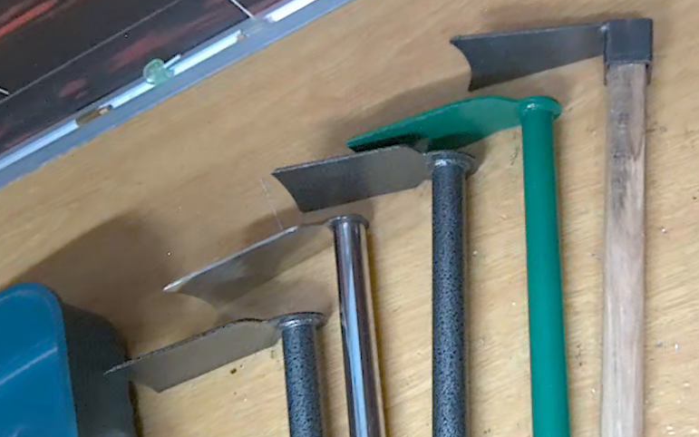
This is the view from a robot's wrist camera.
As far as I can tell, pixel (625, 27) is 0.359 meters from the camera.
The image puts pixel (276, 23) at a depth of 0.560 meters.
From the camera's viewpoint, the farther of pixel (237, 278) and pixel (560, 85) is pixel (237, 278).
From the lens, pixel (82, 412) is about 0.443 meters away.
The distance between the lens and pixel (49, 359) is 0.555 meters.
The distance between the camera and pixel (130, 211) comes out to 0.574 meters.
